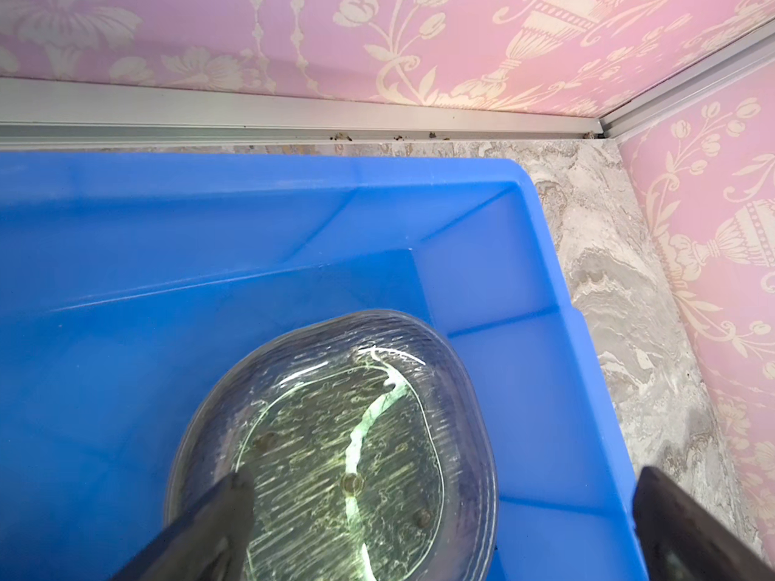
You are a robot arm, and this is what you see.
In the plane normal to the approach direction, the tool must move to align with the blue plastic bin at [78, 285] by 12cm to the left and 2cm up.
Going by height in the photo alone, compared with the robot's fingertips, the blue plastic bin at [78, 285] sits higher.
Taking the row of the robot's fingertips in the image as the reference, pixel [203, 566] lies below it.
